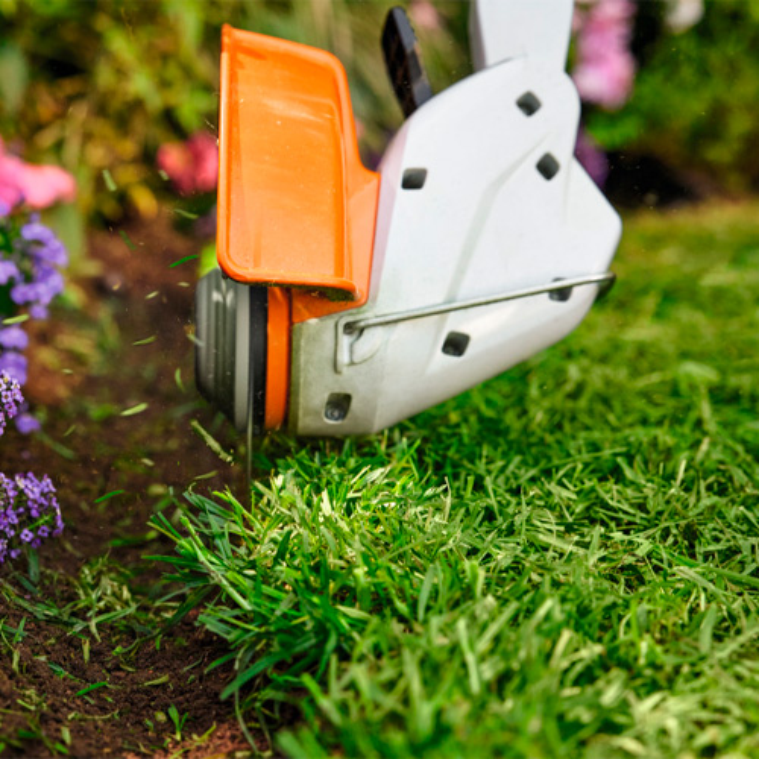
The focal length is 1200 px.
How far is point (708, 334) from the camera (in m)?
0.883
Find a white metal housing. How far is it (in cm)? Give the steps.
Pixel: (465, 240)
Opposite edges: (359, 431), (568, 3)
Apparent span = sqrt((568 - 359)^2 + (431 - 3)^2) = 476 px
True span ≈ 23.9 cm
Distance from the camera = focal length * true span / apparent span = 1200 * 23.9 / 476 = 60.3 cm
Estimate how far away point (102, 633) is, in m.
0.578
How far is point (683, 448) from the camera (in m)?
0.683
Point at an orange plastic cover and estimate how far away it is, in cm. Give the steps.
Pixel: (293, 175)
Opposite edges: (263, 35), (321, 314)
Apparent span = sqrt((321 - 263)^2 + (314 - 35)^2) = 285 px
True span ≈ 13.4 cm
Distance from the camera = focal length * true span / apparent span = 1200 * 13.4 / 285 = 56.4 cm
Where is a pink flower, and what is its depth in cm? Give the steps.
Pixel: (192, 163)
Opposite edges: (157, 155), (217, 170)
Apparent span = sqrt((217 - 157)^2 + (170 - 155)^2) = 62 px
True span ≈ 5.0 cm
Distance from the camera = focal length * true span / apparent span = 1200 * 5.0 / 62 = 96.8 cm
